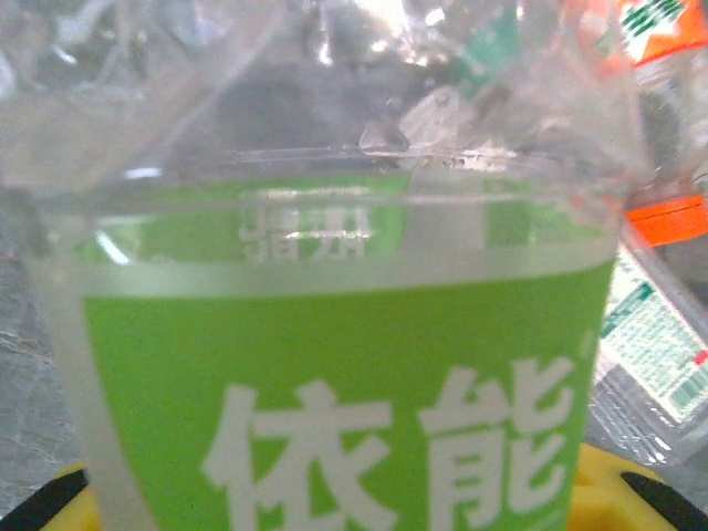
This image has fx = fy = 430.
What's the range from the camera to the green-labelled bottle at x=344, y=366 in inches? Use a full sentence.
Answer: The green-labelled bottle at x=344, y=366 lies at roughly 1.5 inches from the camera.
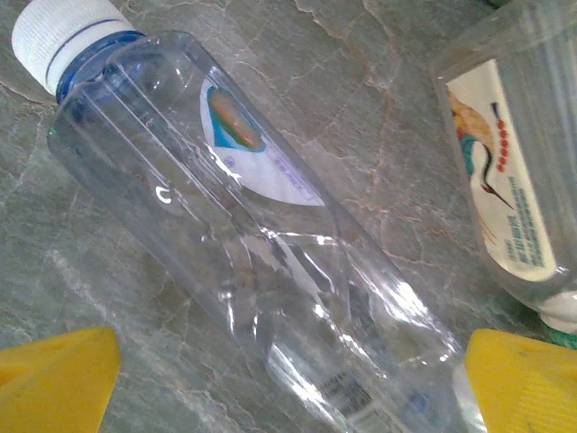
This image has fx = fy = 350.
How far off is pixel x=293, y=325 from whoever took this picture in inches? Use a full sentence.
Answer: From where the picture was taken, pixel x=293, y=325 is about 5.6 inches away.
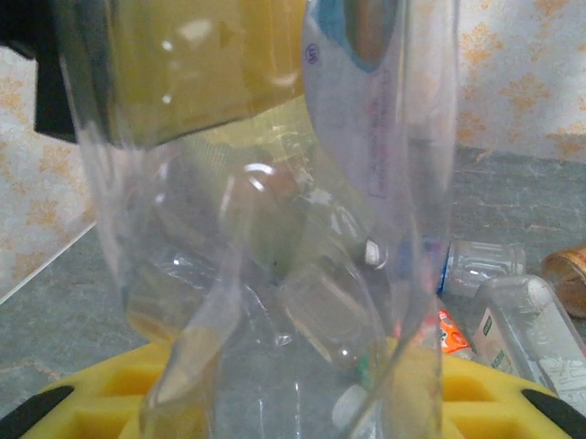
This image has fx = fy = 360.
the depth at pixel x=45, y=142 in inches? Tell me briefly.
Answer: The camera is separated from pixel x=45, y=142 by 23.3 inches.
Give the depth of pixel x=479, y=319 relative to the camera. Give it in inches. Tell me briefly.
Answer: The distance from the camera to pixel x=479, y=319 is 12.9 inches.
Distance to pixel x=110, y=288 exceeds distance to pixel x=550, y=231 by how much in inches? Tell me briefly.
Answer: The extra depth of pixel x=110, y=288 over pixel x=550, y=231 is 2.6 inches.
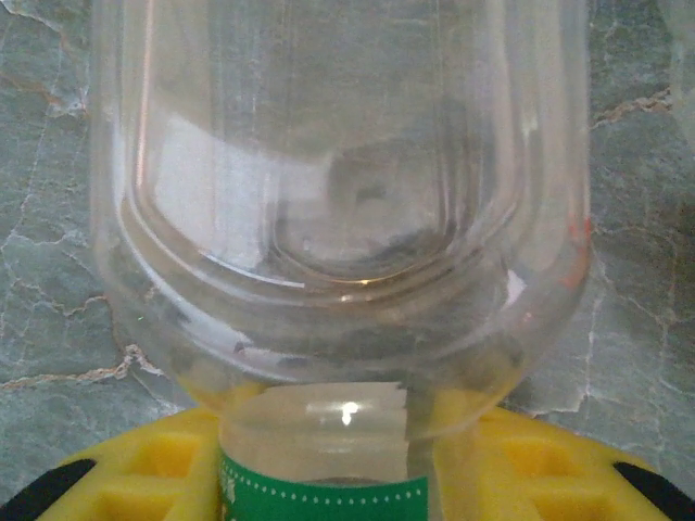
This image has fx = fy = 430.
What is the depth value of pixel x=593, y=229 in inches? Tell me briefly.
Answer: Measured from the camera, pixel x=593, y=229 is 3.6 inches away.
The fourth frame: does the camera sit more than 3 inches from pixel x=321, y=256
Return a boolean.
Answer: True
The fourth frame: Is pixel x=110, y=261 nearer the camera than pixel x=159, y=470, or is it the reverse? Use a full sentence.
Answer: Comparing pixel x=110, y=261 with pixel x=159, y=470, the nearer to the camera is pixel x=159, y=470.
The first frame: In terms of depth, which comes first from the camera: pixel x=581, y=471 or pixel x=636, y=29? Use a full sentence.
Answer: Checking pixel x=581, y=471 against pixel x=636, y=29, the one with less depth is pixel x=581, y=471.
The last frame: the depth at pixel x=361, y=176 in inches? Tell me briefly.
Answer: Pixel x=361, y=176 has a depth from the camera of 3.8 inches.
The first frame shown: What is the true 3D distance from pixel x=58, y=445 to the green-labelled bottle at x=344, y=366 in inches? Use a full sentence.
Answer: The distance of pixel x=58, y=445 from the green-labelled bottle at x=344, y=366 is about 8.7 inches.
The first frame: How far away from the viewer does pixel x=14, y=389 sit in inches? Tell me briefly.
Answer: Pixel x=14, y=389 lies at roughly 7.7 inches from the camera.
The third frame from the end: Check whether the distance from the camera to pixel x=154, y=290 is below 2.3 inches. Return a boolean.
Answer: False
